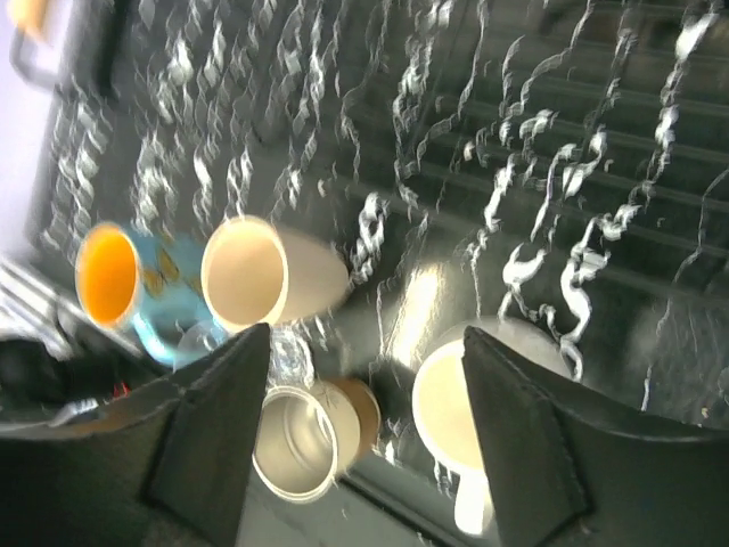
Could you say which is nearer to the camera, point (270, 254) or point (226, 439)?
point (226, 439)

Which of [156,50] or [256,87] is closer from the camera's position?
[256,87]

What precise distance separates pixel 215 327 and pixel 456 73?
302 millimetres

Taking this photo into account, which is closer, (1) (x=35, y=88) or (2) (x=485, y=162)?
(2) (x=485, y=162)

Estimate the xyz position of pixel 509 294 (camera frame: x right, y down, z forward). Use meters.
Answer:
(0.104, 0.012, 0.329)

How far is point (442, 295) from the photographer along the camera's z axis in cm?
35.3

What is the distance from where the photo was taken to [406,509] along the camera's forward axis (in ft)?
1.194

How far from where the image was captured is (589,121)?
1.010ft

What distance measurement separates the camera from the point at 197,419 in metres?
0.086

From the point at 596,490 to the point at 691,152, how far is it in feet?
0.985

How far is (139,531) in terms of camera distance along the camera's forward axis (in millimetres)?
68

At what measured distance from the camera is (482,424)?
0.122m

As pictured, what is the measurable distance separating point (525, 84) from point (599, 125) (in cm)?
6.2

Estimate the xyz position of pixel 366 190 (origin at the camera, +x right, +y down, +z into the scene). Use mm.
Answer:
(-3, -76, 388)

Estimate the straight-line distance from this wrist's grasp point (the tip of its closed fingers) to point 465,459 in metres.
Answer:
0.148

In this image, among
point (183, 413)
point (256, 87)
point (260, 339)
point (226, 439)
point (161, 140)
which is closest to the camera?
point (183, 413)

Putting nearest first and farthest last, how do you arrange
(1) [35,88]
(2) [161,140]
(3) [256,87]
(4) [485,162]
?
(4) [485,162], (3) [256,87], (2) [161,140], (1) [35,88]

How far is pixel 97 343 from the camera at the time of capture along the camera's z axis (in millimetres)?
541

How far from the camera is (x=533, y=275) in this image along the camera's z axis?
32.2 centimetres

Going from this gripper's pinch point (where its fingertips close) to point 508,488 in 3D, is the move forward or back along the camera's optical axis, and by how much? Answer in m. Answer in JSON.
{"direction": "back", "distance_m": 0.050}

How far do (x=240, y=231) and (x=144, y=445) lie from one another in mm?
270

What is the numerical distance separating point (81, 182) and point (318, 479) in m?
0.513

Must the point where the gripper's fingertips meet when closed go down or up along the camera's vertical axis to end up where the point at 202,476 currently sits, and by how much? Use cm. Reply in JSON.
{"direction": "down", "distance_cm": 2.0}

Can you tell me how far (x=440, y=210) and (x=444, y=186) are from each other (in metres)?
0.019

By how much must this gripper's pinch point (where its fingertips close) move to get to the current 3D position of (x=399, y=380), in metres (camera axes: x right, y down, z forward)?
(0.027, 0.064, 0.219)

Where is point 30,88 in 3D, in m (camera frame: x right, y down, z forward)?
(-0.467, -0.262, 0.607)

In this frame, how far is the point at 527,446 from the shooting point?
0.087 metres
